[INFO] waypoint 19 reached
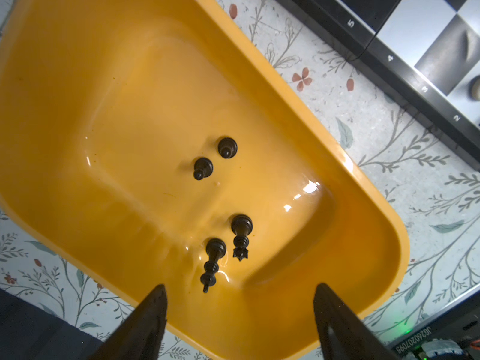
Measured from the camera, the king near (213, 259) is 18.1 centimeters away.
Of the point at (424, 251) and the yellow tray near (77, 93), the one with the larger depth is the point at (424, 251).
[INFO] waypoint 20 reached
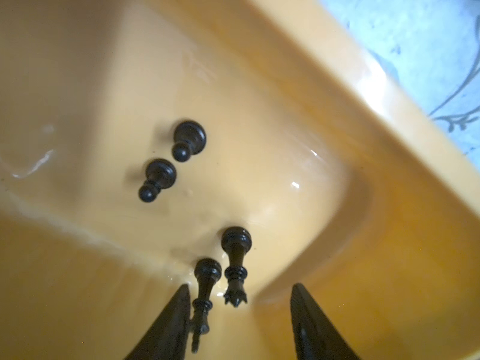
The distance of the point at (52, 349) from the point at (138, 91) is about 12.4 centimeters.
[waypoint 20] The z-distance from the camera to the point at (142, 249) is 14.0 centimeters.
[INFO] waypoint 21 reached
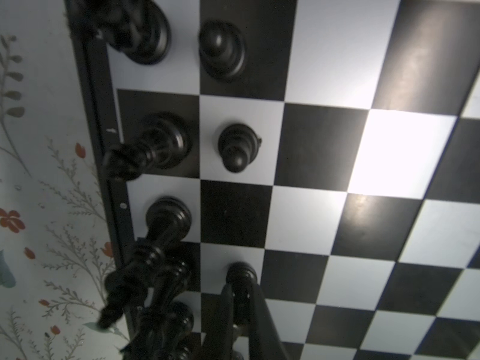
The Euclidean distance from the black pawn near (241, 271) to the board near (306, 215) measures 4.1 centimeters.
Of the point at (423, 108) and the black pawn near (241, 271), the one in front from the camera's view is the point at (423, 108).
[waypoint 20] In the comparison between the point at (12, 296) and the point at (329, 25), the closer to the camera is the point at (329, 25).
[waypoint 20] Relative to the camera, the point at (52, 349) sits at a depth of 9.7 centimeters.
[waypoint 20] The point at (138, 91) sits 9.3 centimeters from the camera.
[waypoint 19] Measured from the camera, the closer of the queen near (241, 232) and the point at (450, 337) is the queen near (241, 232).
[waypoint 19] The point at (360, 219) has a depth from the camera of 15.4 centimeters.
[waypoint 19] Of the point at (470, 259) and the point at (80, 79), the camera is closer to the point at (80, 79).
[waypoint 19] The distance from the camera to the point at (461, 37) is 12.4 centimeters.
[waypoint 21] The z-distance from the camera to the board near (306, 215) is 9.1 centimeters.
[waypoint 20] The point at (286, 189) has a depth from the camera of 11.7 centimeters.
